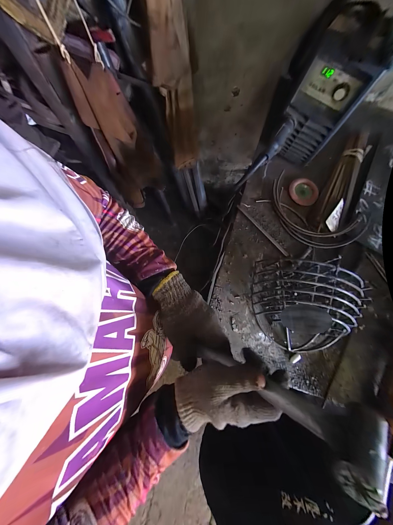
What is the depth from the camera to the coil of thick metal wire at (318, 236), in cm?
47.2
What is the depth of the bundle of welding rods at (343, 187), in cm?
48.8
